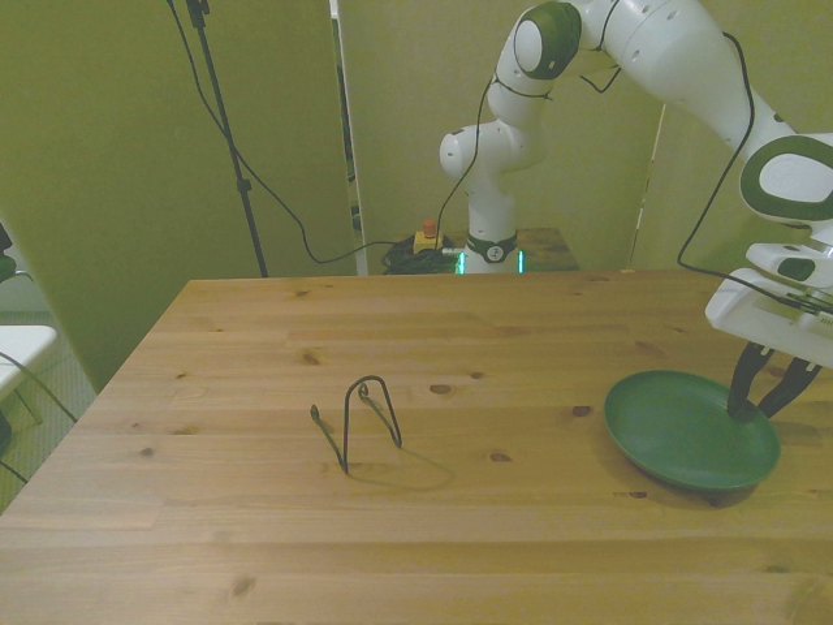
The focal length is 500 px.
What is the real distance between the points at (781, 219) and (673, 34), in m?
0.25
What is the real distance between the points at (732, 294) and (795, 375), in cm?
13.2
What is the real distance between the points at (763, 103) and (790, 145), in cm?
15.4
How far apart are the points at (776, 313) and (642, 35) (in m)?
0.37
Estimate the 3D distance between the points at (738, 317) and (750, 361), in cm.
6.2
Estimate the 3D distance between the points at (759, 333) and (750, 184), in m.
0.17
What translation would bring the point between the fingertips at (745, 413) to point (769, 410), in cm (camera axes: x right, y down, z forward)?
2.0, -0.6, -1.5
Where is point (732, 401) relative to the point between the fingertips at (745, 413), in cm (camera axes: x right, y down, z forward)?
-2.3, -1.6, -1.1
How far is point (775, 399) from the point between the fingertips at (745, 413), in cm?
3.7
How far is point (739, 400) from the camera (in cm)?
60.6
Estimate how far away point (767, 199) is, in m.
0.55
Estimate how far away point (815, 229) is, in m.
0.54
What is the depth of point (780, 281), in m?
0.54
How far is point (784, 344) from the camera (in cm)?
56.6
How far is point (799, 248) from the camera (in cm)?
55.7
